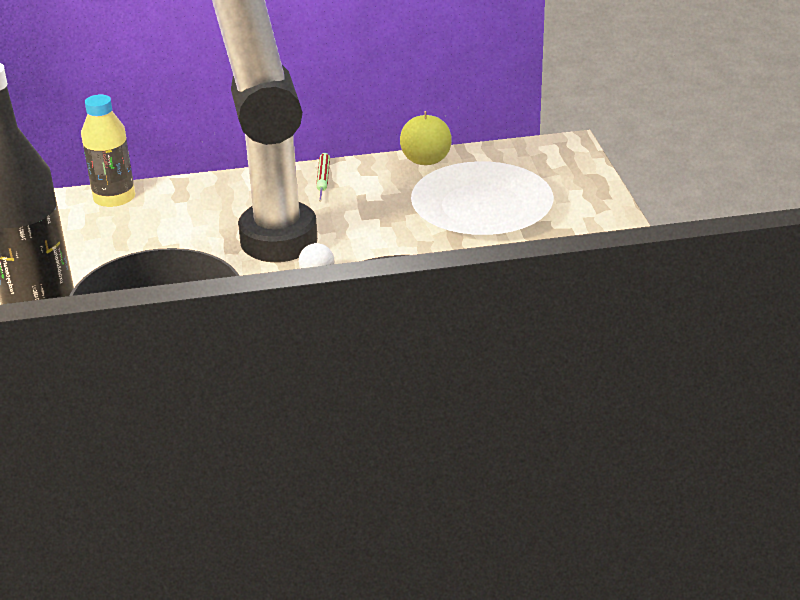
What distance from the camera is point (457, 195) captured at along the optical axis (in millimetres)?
1624

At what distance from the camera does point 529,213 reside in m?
1.573

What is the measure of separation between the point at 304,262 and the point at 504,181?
0.306 meters

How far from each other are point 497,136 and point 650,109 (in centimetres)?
154.6

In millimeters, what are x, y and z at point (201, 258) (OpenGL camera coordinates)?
(-202, 42, -1370)

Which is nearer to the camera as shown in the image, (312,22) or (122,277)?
(122,277)

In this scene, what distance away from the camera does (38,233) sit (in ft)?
4.350

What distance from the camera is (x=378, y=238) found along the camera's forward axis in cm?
155.7

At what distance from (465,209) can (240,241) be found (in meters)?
0.270

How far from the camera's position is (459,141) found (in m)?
2.052

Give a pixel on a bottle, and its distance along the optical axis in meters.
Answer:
(106, 154), 1.589 meters

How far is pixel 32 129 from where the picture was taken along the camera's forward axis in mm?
1916

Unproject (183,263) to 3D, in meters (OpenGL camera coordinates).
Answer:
(-0.222, 0.038, -1.381)

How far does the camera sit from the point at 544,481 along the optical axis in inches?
40.70

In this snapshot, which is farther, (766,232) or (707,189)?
(707,189)

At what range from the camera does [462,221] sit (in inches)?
62.01

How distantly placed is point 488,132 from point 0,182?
3.065ft

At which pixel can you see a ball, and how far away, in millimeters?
(316, 256), 1465 millimeters

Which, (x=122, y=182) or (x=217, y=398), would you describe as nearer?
(x=217, y=398)
